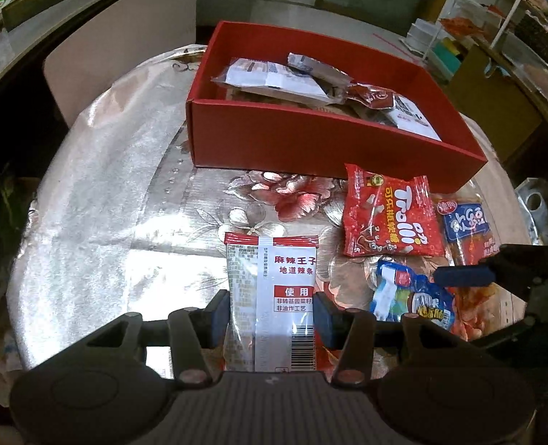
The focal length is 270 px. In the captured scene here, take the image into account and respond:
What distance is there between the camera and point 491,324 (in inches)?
8.00

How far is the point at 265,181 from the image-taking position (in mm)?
225

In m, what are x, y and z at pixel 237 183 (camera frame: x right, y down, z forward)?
(-0.030, -0.032, 0.219)

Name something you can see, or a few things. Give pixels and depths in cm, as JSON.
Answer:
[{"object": "white spicy-strip packet", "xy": [269, 290], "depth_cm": 15.0}, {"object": "desk", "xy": [100, 207], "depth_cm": 18.8}, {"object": "red box", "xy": [305, 142], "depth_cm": 19.9}]

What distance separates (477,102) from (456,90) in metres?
0.129

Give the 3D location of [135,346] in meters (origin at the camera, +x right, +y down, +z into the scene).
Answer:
(-0.042, 0.037, 0.067)

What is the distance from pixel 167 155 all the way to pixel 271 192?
0.327 feet

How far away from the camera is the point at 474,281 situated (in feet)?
0.526

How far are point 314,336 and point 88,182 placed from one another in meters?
0.220

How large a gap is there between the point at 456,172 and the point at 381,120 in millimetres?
99

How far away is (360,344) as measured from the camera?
0.244ft

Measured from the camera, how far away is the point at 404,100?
293 mm

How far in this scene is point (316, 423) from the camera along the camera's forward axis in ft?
0.141

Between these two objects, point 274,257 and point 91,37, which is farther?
point 91,37

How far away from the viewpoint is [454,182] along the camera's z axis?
0.241 meters

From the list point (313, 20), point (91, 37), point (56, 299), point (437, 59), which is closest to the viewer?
point (56, 299)

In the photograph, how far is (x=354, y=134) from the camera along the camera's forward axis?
19.0cm

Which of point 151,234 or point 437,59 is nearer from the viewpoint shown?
point 151,234
